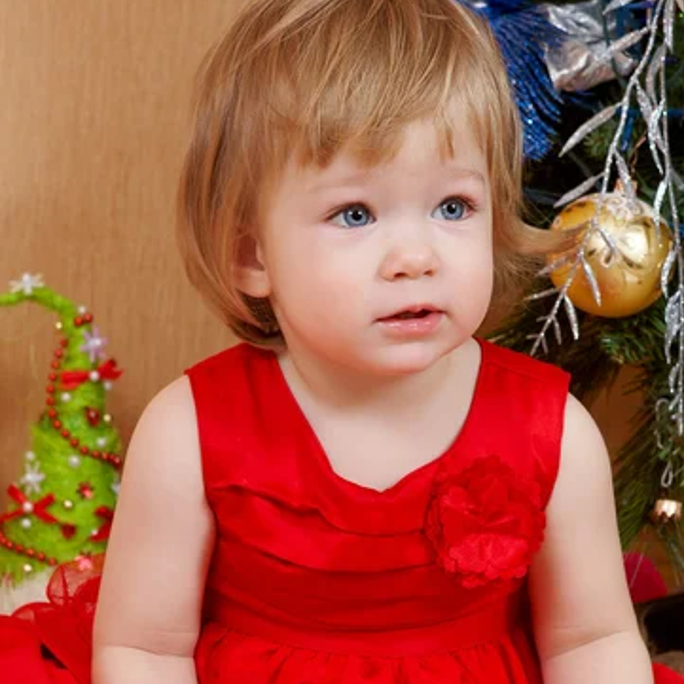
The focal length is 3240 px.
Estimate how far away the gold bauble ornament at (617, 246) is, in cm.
167.3
